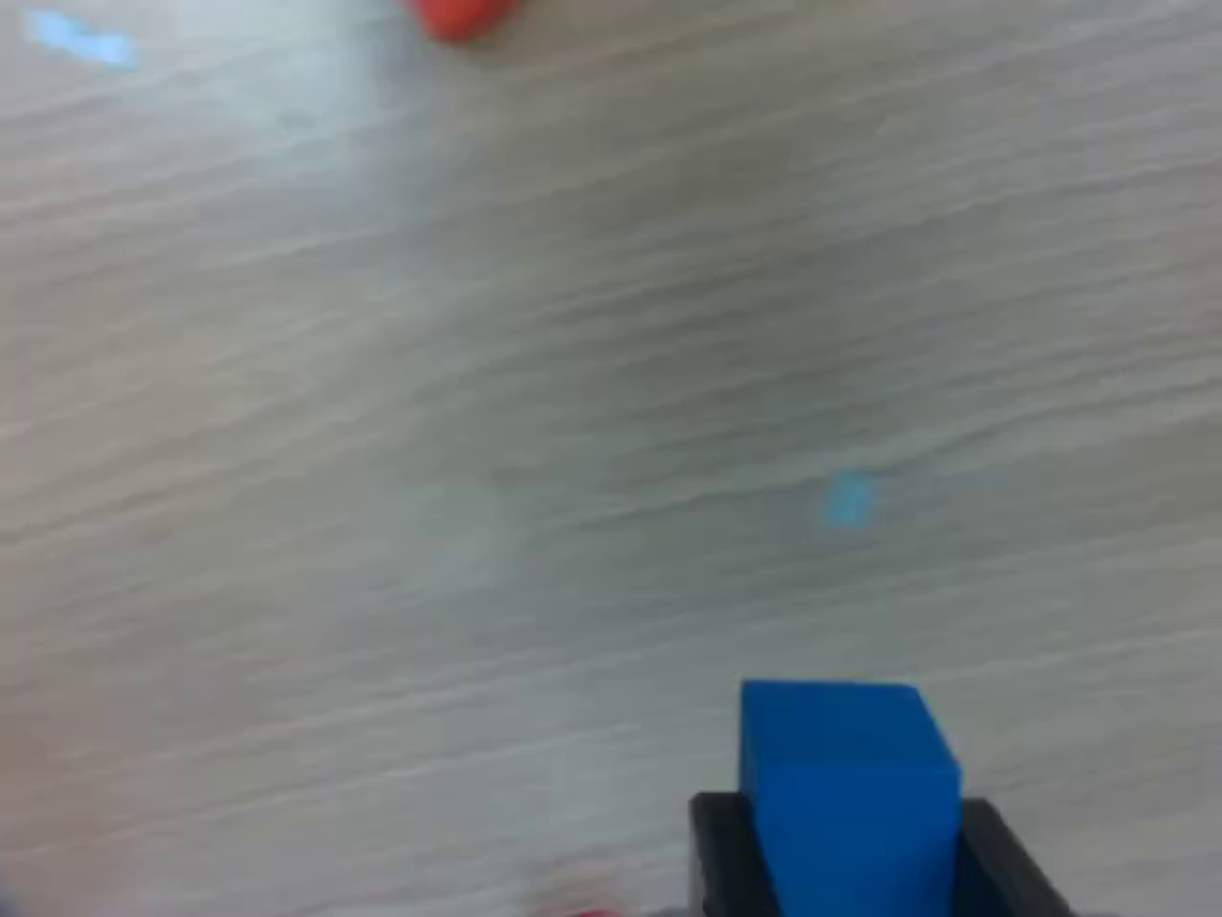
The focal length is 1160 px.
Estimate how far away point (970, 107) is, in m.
0.266
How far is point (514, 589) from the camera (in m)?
0.305
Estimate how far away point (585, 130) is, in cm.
27.0
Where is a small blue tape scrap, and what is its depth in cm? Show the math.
Position in the image: (850, 505)
Edge pixels: (850, 472), (850, 528)
Apparent size = 528 - 472 = 56 px
Physical size: about 1.4 cm
Depth = focal length * physical size / apparent size = 1160 * 1.4 / 56 = 29.0 cm
